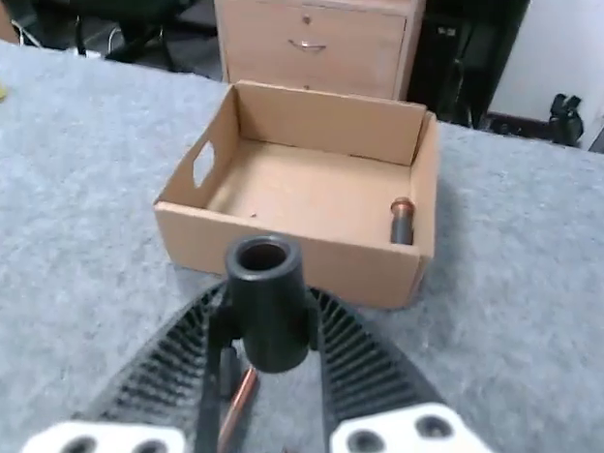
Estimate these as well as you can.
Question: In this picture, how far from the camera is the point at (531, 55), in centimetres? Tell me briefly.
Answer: Along the camera's viewing axis, the point at (531, 55) is 130.8 centimetres out.

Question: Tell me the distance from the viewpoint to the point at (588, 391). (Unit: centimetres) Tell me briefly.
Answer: The depth of the point at (588, 391) is 29.1 centimetres.

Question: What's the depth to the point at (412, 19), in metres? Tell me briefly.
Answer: From the lens, the point at (412, 19) is about 1.032 metres away.

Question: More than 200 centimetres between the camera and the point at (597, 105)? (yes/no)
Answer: no

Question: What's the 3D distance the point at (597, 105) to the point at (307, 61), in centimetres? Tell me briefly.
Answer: Taking depth into account, the point at (597, 105) and the point at (307, 61) are 90.7 centimetres apart.

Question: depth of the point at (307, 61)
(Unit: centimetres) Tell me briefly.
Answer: Relative to the camera, the point at (307, 61) sits at a depth of 115.6 centimetres.

